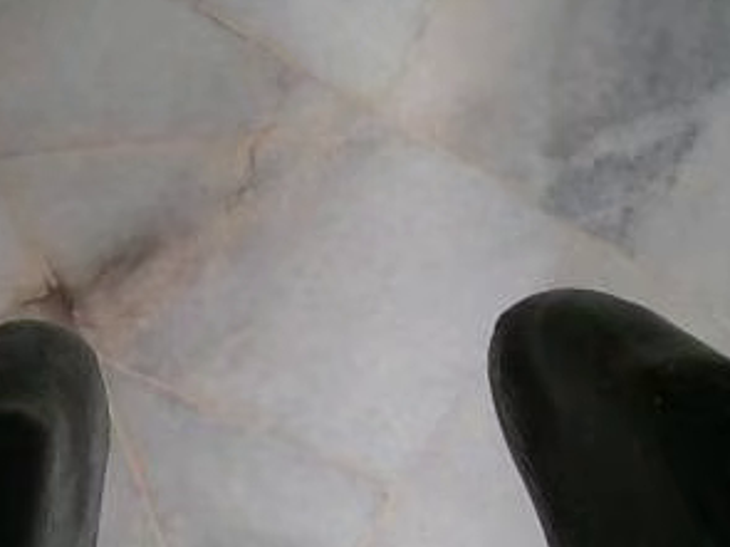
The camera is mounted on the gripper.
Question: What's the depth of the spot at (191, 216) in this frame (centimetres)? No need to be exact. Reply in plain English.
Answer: Around 67 centimetres.

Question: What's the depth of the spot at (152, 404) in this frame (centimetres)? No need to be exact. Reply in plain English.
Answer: Around 65 centimetres.

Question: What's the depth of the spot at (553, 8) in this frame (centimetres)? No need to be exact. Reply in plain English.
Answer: Around 78 centimetres.

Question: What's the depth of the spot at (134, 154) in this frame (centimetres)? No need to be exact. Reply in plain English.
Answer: Around 67 centimetres.

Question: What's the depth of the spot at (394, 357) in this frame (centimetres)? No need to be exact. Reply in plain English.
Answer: Around 71 centimetres.

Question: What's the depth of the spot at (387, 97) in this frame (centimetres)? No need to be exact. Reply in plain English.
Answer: Around 73 centimetres.

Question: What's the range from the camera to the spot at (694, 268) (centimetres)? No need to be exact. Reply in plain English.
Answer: Approximately 79 centimetres.

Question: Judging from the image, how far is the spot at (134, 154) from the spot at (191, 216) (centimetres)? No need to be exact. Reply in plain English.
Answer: The distance is about 6 centimetres.

